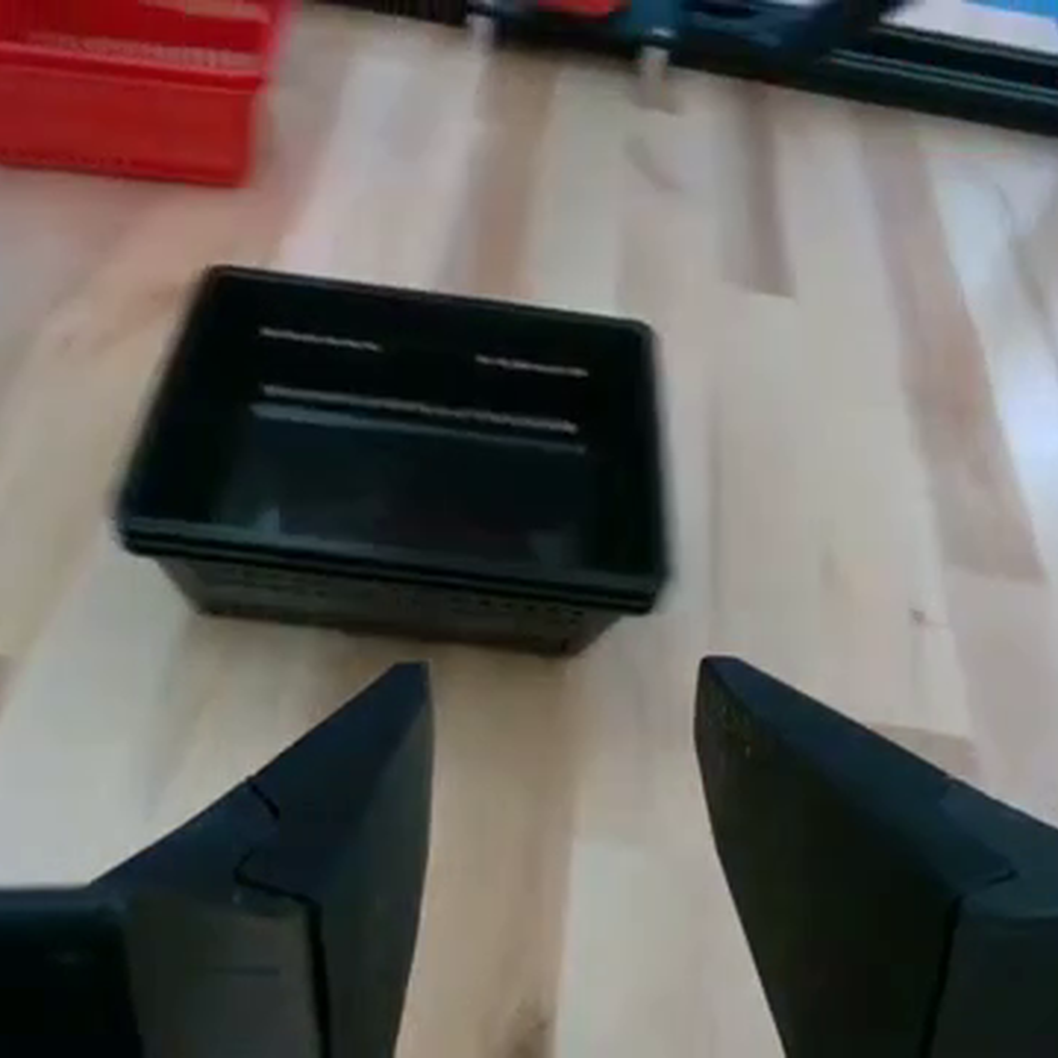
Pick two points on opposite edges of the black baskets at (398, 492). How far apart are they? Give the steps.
Actual size ≈ 11.7 cm
Opposite edges: (381, 631), (423, 296)
Apparent size = √((423 − 381)² + (631 − 296)²) = 338 px
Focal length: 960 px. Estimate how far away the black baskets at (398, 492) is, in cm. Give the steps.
Distance = focal length × actual size / apparent size = 960 × 11.7 / 338 = 33.2 cm
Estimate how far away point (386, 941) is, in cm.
7.9
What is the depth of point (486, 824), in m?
0.285
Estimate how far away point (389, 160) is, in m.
0.495
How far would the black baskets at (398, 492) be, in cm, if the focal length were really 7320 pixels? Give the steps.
Distance = focal length × actual size / apparent size = 7320 × 11.7 / 338 = 253.4 cm
